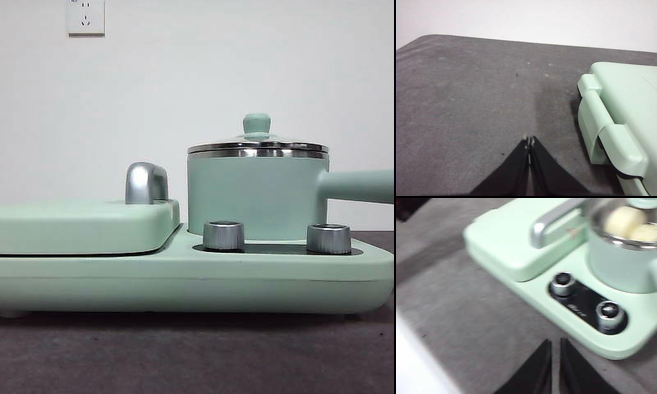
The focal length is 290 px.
**Question:** Which is closest to the camera between the buns at <633, 225> and pixel <458, 228>?
**Answer:** Closer: the buns at <633, 225>

**Question:** How far does the camera sit from pixel <638, 383>?
**Answer:** It's 14.4 inches away.

**Question:** Do you think pixel <571, 329> or pixel <435, 294> is closer to the camera?
**Answer:** pixel <571, 329>

**Question:** what depth is pixel <416, 349> at
**Answer:** I'd estimate 18.2 inches.

**Question:** how far away is pixel <443, 363> from the camera in this shot
**Answer:** Roughly 17.2 inches from the viewpoint.

**Question:** Let me know whether pixel <524, 261> is farther from the camera than 9 inches. Write 1 for yes and 0 for no.
**Answer:** 1

